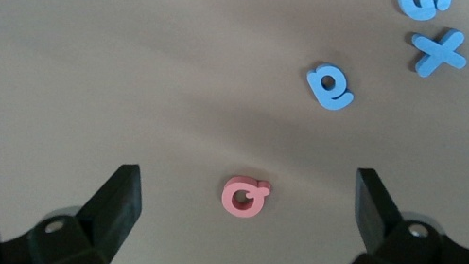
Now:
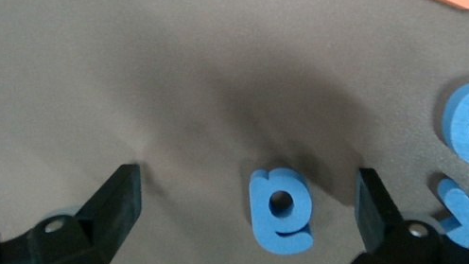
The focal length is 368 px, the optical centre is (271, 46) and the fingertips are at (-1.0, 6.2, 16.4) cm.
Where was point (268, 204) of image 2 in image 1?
[321, 85]
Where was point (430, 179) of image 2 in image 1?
[406, 37]
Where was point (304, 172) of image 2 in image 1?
[335, 62]
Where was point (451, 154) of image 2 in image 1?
[410, 19]
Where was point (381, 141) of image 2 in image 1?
[370, 28]
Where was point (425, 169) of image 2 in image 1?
[401, 33]
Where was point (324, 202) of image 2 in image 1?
[353, 74]
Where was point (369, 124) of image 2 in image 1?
[360, 21]
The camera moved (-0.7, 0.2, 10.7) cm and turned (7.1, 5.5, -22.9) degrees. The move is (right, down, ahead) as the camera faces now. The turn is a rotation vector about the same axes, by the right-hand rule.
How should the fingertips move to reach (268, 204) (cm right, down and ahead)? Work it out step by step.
Same point in image 1: (321, 85)
Lens distortion: small
Corrected for the turn = (321, 85) rotated by (-7.1, -5.5, 22.9) degrees = (259, 140)
Parallax in y = 140 - 204 = -64 px
Pixels from centre = 140 - 46 = 94 px
Depth = (focal length * move down - pixels from centre * move ahead) / parallax = (368 * 0.2 - 94 * 10.7) / (-64) = (73.6 - 1005.8) / (-64) = -932.2 / (-64) = 14.6 cm
Right of the camera = (x - centre x) * depth / focal length = (268 - 271) * 14.6 / 368 = -0.1 cm
Down from the camera = (y - centre y) * depth / focal length = (204 - 46) * 14.6 / 368 = 6.3 cm
Offset = (right, down, depth) - fingertips = (-0.1, 6.3, 14.6) - (-1.0, 6.2, 16.4) = (0.9, 0.1, -1.8) cm
If I closed now, would that point be between the fingertips? yes
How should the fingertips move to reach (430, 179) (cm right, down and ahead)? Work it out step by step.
Same point in image 1: (406, 37)
Lens distortion: small
Corrected for the turn = (406, 37) rotated by (-7.1, -5.5, 22.9) degrees = (354, 127)
Parallax in x = 354 - 430 = -76 px
Pixels from centre = 354 - 271 = 83 px
Depth = (focal length * move right - pixels from centre * move ahead) / parallax = (368 * (-0.7) - 83 * 10.7) / (-76) = (-257.6 - 888.1) / (-76) = -1145.7 / (-76) = 15.1 cm
Right of the camera = (x - centre x) * depth / focal length = (430 - 271) * 15.1 / 368 = 6.5 cm
Down from the camera = (y - centre y) * depth / focal length = (179 - 46) * 15.1 / 368 = 5.5 cm
Offset = (right, down, depth) - fingertips = (6.5, 5.5, 15.1) - (-1.0, 6.2, 16.4) = (7.5, -0.7, -1.3) cm
If I closed now, would that point be between the fingertips? no
